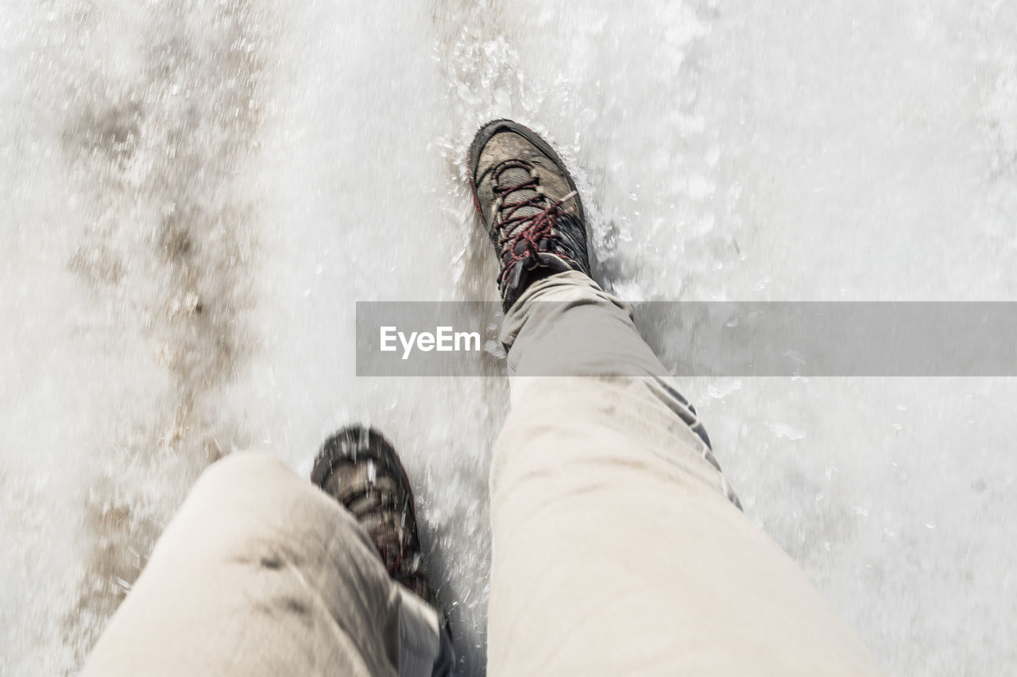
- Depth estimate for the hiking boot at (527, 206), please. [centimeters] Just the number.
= 73
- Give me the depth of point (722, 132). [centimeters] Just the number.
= 73
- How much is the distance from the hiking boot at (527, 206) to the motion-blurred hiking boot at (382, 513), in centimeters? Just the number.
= 36
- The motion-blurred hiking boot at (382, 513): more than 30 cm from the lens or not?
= yes
